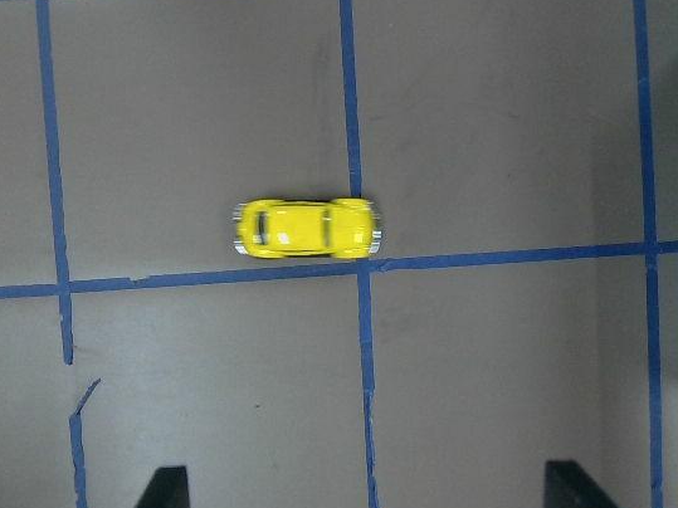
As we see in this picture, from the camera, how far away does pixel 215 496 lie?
0.48 meters

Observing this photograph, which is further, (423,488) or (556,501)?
(423,488)

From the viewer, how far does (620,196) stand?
487 millimetres

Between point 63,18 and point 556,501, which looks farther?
point 63,18

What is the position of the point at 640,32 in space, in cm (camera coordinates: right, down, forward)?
(24.4, -18.0, 48.3)

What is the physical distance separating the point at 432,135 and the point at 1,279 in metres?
0.37

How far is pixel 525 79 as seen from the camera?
481mm

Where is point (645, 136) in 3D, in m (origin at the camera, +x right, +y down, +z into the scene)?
(0.250, -0.096, 0.486)

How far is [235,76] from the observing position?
47.4 cm

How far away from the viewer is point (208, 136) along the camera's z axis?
475 mm

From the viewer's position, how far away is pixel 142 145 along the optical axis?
18.63 inches

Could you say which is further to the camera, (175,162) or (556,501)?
(175,162)

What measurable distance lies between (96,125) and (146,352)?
191 millimetres

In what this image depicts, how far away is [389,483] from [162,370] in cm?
21.2

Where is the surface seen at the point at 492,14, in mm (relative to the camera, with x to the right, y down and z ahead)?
(123, -193, 478)

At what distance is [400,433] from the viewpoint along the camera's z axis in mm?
488

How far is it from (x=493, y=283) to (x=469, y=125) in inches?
5.16

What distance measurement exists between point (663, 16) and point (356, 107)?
0.26 m

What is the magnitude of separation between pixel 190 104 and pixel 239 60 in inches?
2.10

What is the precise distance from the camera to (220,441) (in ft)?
1.59

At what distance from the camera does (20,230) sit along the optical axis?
18.60 inches
